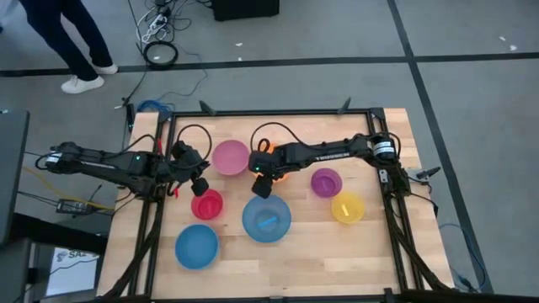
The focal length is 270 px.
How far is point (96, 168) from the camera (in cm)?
82.3
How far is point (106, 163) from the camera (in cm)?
71.3
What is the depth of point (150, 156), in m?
0.751
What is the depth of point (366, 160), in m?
0.713
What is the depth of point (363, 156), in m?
0.707
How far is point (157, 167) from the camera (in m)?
0.735
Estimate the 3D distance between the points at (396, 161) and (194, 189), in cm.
59.2
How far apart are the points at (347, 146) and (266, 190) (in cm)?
31.2
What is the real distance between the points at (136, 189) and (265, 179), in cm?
43.1
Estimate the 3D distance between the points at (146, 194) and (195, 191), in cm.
20.1
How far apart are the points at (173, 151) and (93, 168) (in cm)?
23.9
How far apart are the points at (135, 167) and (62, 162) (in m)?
0.205
